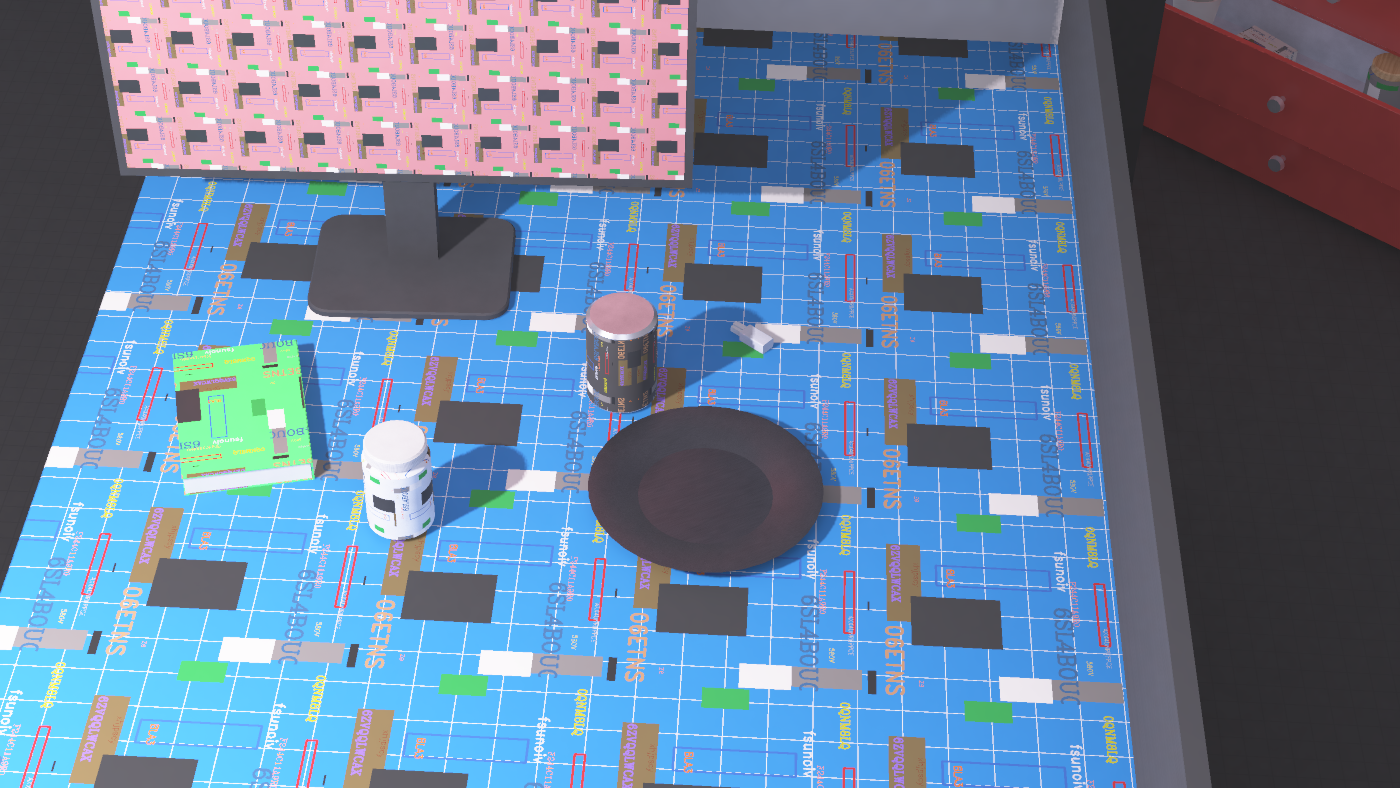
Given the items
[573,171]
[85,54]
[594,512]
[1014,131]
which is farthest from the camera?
[85,54]

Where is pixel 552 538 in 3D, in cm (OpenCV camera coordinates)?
(-14.6, 14.3, 241.7)

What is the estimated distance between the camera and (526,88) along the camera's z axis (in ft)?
8.342

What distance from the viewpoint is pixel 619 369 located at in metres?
2.505

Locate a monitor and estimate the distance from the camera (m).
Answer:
(405, 119), 2.571 m

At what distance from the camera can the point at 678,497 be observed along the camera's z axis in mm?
2458

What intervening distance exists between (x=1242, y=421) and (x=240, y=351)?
170.1 centimetres

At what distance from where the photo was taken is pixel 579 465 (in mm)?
2494

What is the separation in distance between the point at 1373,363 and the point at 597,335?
1.721 meters

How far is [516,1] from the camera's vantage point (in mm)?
2470

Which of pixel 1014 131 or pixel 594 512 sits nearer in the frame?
pixel 594 512

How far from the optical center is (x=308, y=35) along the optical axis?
249.9 centimetres

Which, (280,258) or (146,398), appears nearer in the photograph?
(146,398)

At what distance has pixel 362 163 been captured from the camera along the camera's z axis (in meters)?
2.610

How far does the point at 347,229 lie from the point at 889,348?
62.8 cm

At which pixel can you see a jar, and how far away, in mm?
[398, 480], 2347 mm

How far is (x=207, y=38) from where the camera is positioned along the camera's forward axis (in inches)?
98.53

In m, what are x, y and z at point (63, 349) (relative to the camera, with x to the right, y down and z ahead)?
(-0.971, -0.068, 3.722)

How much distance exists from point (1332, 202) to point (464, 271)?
1844 millimetres
